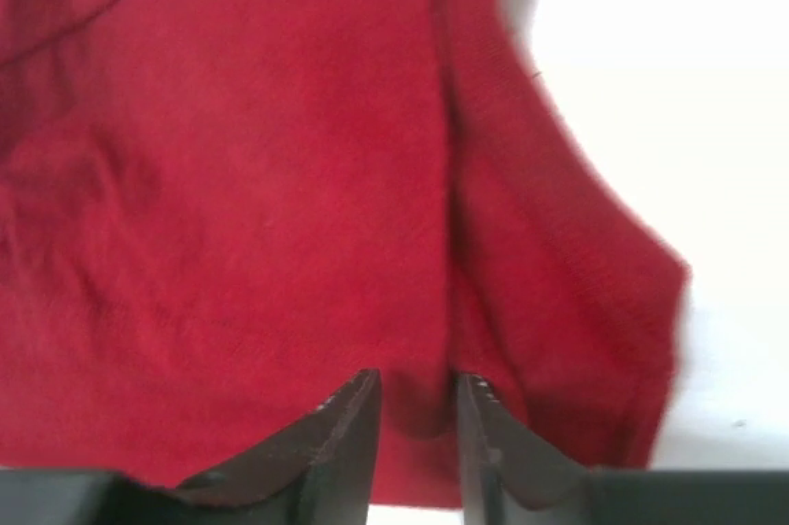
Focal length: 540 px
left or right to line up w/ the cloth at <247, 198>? left
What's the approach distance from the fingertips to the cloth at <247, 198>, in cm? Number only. 6
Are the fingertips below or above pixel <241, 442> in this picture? above
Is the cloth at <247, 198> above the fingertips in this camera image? yes
